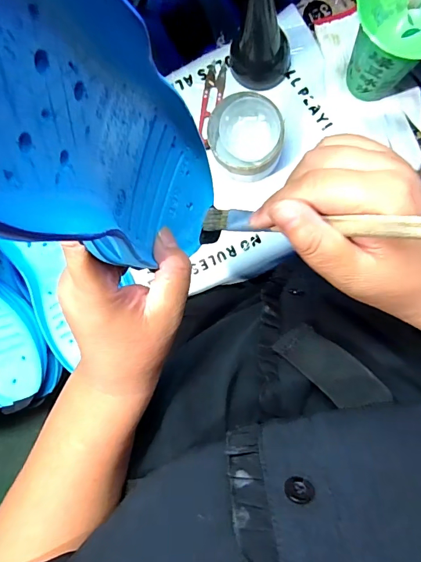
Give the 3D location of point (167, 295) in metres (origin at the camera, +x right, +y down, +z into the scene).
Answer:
(-0.026, 0.009, 0.244)

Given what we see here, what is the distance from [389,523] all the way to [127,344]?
162 mm

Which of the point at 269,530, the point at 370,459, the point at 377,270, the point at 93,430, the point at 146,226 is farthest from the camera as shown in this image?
the point at 93,430

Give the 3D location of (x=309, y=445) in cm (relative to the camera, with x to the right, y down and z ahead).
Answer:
(4.8, 7.9, 18.6)

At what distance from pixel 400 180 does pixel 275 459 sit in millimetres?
148

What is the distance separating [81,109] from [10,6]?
0.134 feet

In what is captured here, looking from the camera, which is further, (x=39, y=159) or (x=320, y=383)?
(x=320, y=383)

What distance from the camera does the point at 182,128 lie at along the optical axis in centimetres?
23.4

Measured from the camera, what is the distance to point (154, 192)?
0.234 metres

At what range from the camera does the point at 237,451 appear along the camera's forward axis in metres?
0.190

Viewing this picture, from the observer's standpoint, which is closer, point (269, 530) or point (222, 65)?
point (269, 530)

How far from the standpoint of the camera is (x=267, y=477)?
176 mm

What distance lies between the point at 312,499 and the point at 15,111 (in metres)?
0.180

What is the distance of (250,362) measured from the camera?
28.8 cm

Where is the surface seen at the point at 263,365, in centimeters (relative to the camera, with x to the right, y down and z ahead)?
(3.7, 5.9, 27.1)

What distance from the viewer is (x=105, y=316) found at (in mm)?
228

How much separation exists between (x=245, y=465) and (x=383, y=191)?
0.148 m

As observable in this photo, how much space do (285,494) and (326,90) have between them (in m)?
0.437

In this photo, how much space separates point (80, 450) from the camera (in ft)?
0.860

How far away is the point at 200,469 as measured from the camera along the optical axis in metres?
0.201

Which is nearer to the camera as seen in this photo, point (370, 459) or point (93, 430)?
point (370, 459)

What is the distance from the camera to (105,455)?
0.267 m

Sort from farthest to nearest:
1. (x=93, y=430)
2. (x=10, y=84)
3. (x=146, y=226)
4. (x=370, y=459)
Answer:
(x=93, y=430)
(x=146, y=226)
(x=370, y=459)
(x=10, y=84)
